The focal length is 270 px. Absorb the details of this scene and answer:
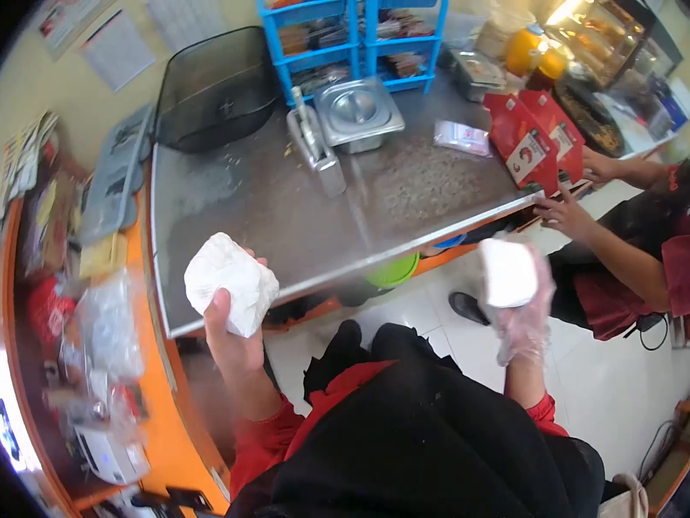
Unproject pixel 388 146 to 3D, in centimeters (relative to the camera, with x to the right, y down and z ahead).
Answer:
(10.3, -27.1, 59.8)

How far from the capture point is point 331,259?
21.37 inches

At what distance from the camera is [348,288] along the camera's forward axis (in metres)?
1.143

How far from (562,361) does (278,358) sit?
1.541 m

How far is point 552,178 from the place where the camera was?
1.378ft

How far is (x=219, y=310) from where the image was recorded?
0.190 meters

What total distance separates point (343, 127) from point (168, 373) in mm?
718

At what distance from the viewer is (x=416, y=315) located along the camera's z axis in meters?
1.244

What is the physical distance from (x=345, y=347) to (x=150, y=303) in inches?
29.74

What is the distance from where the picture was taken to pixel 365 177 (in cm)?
57.9

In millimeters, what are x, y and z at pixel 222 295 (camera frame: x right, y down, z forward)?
(-96, 28, 191)

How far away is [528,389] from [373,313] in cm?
102.0

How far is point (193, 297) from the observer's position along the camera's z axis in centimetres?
19.6

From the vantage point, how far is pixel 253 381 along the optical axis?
24.7cm

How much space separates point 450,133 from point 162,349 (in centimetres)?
90.7

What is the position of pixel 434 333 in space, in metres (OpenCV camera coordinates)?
(0.443, 0.373, 1.243)

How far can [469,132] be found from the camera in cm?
56.6
